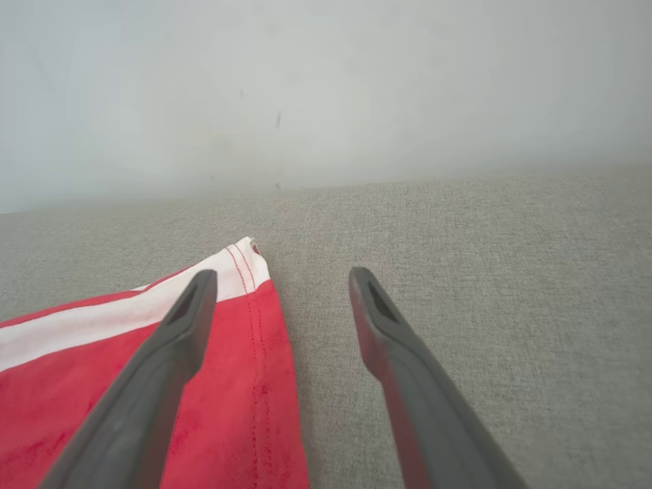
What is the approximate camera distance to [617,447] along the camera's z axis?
0.118 m

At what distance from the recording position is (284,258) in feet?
0.755

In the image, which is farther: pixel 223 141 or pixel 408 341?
pixel 223 141

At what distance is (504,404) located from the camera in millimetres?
135

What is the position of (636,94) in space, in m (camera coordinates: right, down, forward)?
(0.277, -0.134, 0.317)

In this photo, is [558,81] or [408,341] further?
[558,81]

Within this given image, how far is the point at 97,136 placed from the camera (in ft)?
1.437

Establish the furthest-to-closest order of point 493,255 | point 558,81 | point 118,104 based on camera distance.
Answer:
point 118,104 > point 558,81 > point 493,255

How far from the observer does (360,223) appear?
0.243m

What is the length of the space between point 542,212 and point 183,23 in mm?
359

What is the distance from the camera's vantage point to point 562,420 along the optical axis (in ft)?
0.418

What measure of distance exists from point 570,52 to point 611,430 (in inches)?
12.33

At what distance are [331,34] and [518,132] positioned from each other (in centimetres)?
20.8

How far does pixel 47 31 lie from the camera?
1.152ft

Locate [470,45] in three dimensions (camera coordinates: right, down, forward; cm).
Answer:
(12.7, -17.5, 31.5)

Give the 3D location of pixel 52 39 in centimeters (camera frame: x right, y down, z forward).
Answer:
(-30.9, -23.4, 35.7)

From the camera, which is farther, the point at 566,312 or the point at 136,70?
the point at 136,70

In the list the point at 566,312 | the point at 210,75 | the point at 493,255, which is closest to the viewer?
the point at 566,312

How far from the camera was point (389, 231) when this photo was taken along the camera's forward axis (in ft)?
0.754

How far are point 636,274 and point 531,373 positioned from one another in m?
0.079

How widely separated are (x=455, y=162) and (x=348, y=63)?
0.514 feet

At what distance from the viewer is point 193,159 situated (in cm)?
44.2

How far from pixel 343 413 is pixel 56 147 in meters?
0.557
